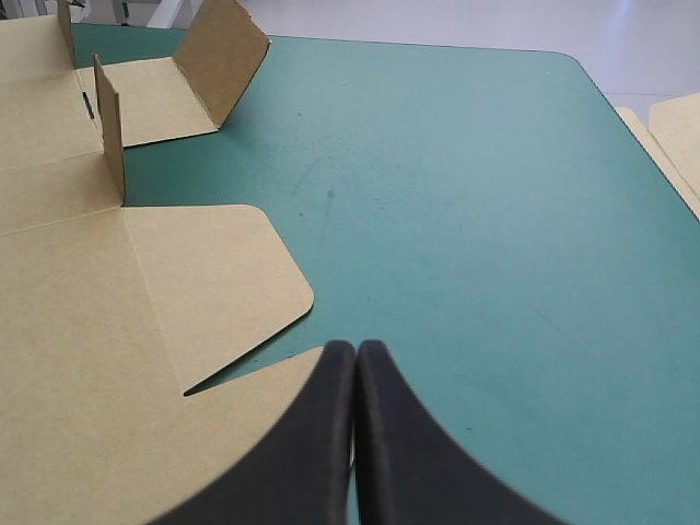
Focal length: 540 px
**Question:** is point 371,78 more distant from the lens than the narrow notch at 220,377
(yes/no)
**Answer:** yes

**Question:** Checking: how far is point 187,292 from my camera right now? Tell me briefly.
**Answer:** 14.1in.

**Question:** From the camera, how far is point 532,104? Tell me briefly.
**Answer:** Approximately 24.0in.

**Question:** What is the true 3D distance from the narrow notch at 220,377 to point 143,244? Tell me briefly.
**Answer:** Looks like 5.2in.

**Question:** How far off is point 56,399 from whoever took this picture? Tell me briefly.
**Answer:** 11.5in.

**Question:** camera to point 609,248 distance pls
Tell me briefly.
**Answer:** I'd estimate 16.7in.

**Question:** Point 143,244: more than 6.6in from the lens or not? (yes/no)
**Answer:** yes

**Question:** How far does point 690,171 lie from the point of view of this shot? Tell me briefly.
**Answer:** The depth is 21.7in.

